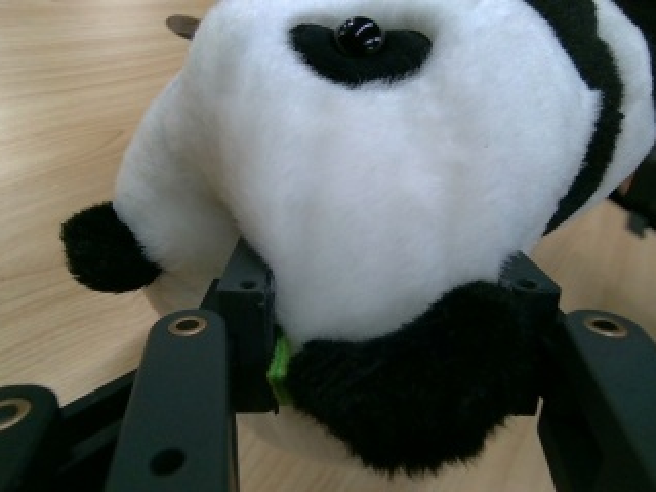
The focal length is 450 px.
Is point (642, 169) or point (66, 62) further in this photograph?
point (66, 62)

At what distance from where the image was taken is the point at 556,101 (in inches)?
3.54

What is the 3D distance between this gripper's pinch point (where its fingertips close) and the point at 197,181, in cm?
4.8

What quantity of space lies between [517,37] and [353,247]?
2.10 inches

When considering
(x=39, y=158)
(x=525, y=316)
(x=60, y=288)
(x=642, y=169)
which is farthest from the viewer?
(x=39, y=158)

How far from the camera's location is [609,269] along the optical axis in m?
0.396

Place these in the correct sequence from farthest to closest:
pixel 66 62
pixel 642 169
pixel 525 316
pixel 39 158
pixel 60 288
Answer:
pixel 66 62
pixel 39 158
pixel 60 288
pixel 642 169
pixel 525 316

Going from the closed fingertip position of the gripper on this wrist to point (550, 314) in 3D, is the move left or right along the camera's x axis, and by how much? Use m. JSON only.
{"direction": "right", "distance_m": 0.031}

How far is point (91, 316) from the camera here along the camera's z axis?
0.194m

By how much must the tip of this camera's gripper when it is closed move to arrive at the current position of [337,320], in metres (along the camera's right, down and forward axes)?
(-0.007, 0.010, -0.018)

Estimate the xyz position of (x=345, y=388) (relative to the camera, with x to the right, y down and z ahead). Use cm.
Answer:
(0.3, 2.8, 8.6)

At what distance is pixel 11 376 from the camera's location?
16.7cm

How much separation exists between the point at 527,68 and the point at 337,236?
0.051m

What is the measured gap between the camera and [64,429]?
60 mm

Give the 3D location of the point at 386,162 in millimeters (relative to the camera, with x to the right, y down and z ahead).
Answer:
(12, -16, 88)

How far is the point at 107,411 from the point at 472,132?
8.1 cm

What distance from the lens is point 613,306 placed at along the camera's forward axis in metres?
0.358

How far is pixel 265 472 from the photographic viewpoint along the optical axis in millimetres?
179

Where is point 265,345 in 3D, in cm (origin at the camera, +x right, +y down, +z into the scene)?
(-1.1, 1.8, 8.1)

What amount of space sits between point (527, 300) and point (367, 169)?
38 millimetres

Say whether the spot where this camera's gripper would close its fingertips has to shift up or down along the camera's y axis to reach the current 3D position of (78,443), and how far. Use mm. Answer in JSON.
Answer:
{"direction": "down", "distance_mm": 22}

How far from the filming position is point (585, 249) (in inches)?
15.86

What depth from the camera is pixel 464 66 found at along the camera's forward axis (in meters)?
0.088

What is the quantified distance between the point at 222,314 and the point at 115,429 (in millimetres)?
24

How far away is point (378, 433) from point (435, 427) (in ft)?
0.034

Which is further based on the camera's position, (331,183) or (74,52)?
(74,52)

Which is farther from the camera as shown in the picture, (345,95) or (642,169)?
(642,169)
